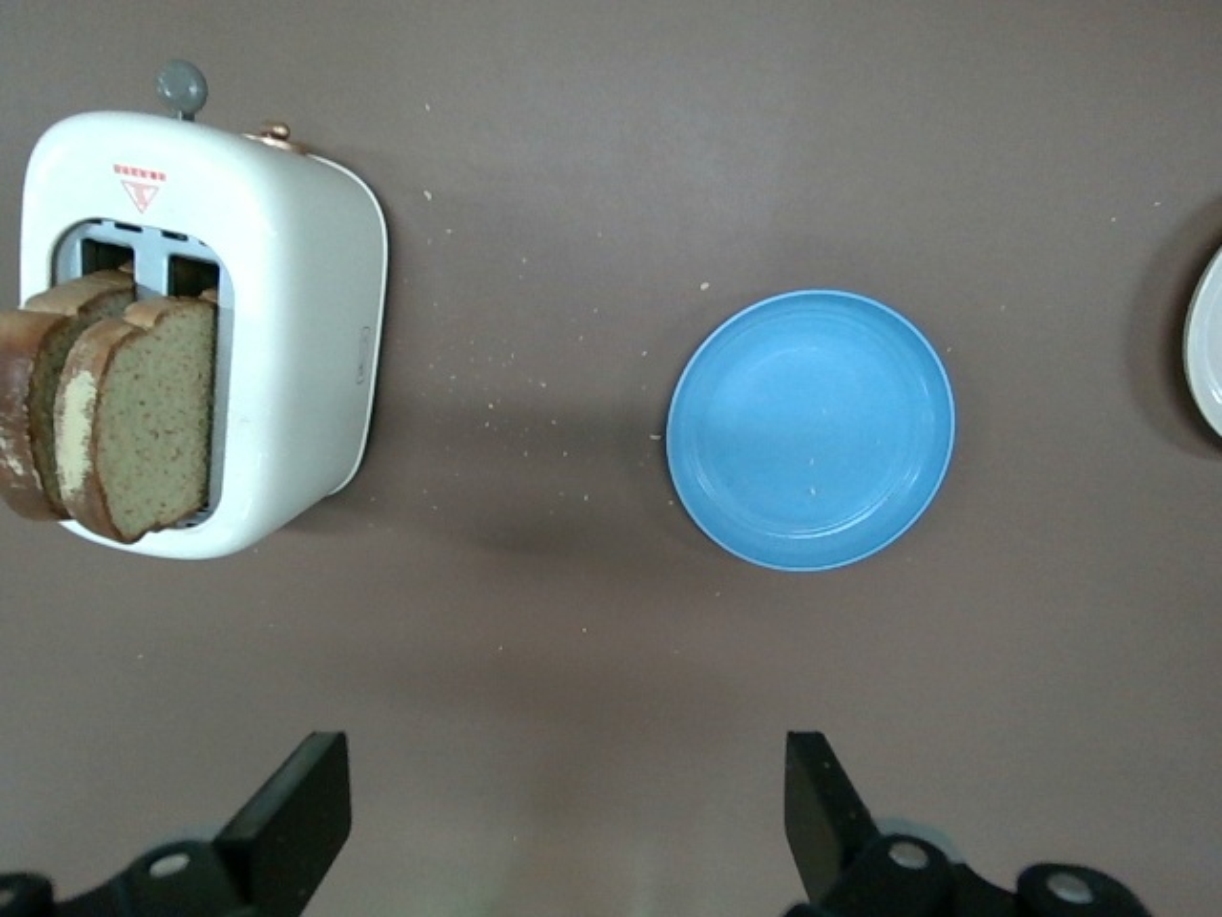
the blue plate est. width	19.8 centimeters
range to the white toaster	34.7 centimeters
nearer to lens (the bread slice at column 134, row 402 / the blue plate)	The bread slice
